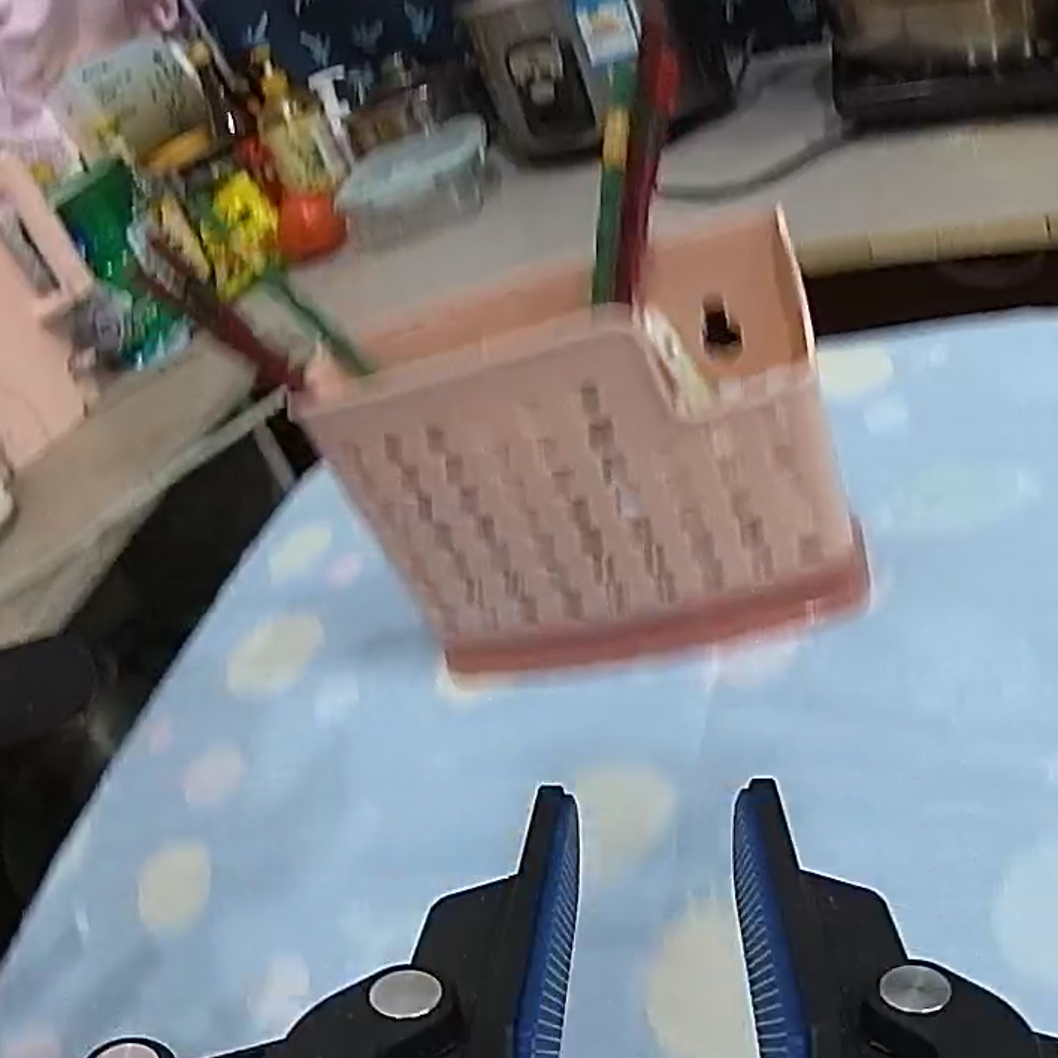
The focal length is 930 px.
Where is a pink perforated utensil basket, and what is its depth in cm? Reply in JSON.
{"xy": [568, 498], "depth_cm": 32.0}
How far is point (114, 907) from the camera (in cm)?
34.8
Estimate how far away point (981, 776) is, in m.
0.28
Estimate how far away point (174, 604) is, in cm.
70.1
